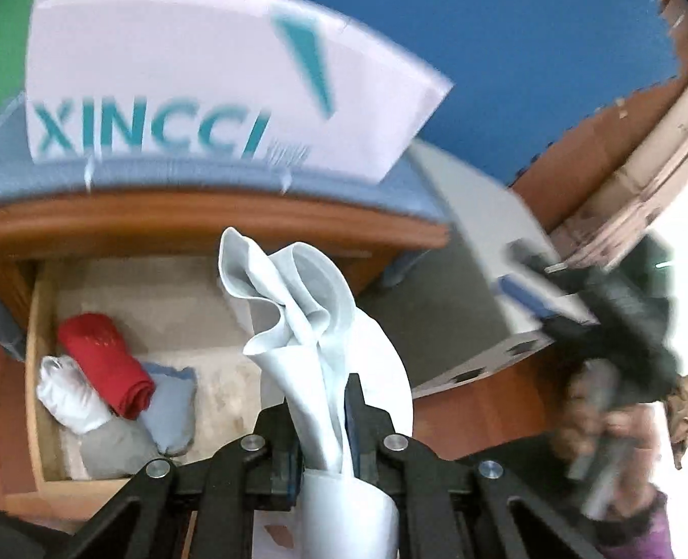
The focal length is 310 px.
| farthest of the spot at column 308, row 72 and the red roll at pixel column 104, row 357 | the red roll at pixel column 104, row 357 |
| the spot at column 340, row 114 distance to camera | 7.8 inches |
| the spot at column 193, row 137 depth estimate | 6.8 inches |
| the spot at column 548, row 308 depth estimate | 9.3 inches |
| camera range to the spot at column 445, row 90 | 8.2 inches |
